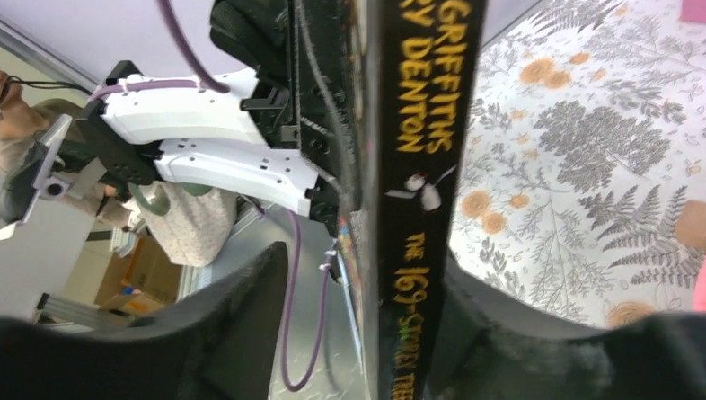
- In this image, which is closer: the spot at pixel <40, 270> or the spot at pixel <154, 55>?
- The spot at pixel <154, 55>.
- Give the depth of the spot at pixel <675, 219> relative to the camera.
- 35.2 cm.
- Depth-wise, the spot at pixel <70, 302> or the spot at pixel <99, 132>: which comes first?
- The spot at pixel <99, 132>.
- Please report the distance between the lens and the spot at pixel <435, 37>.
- 5.8 cm.
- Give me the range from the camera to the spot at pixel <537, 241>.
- 42.5 cm.
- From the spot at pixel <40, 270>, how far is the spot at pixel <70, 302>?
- 22.6 cm.
